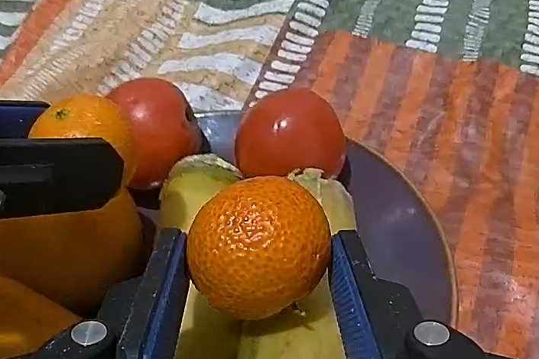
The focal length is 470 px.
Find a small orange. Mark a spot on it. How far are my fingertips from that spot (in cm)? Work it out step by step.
Where the fingertips would meet: at (258, 261), depth ≈ 12.9 cm
Small orange: at (261, 239), depth ≈ 10.4 cm
Ahead = object depth - fingertip depth = 10.4 - 12.9 = -2.5 cm
Right of the fingertips ≈ 0.1 cm
Down from the fingertips ≈ -1.2 cm
Distance = √(ahead² + right² + down²) = √((-2.5)² + 0.1² + (-1.2)²) = 2.8 cm
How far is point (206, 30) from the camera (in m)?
0.301
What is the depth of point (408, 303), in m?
0.087
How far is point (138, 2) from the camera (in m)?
0.310
